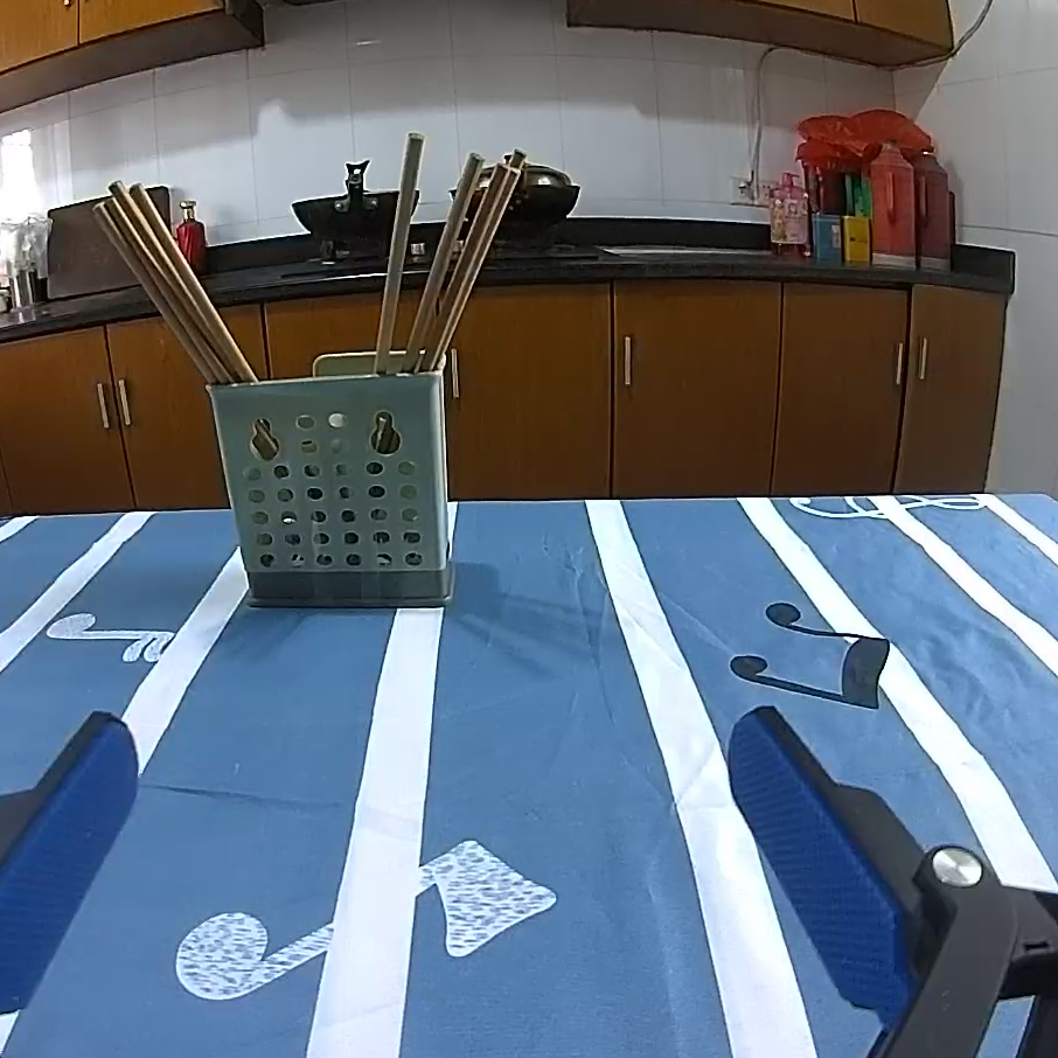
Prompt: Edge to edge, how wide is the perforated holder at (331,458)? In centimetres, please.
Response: Maybe 13.0 centimeters.

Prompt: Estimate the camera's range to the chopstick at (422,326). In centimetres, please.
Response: The camera is 35.4 centimeters from the chopstick at (422,326).

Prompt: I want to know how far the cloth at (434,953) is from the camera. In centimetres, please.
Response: Depth: 21.0 centimeters.

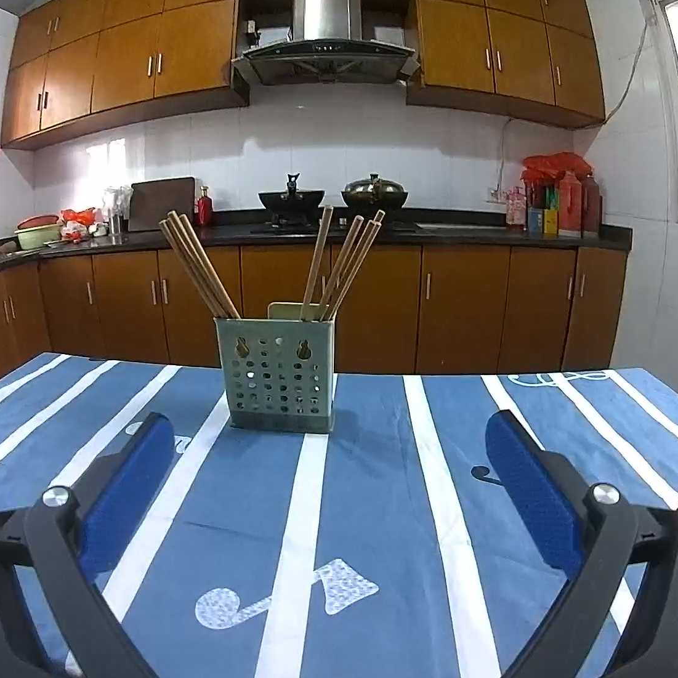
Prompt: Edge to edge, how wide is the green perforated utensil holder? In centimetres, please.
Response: Maybe 12.9 centimeters.

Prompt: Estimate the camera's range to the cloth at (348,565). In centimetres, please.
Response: The camera is 25.1 centimeters from the cloth at (348,565).

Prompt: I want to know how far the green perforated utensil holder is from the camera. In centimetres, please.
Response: Depth: 41.4 centimeters.

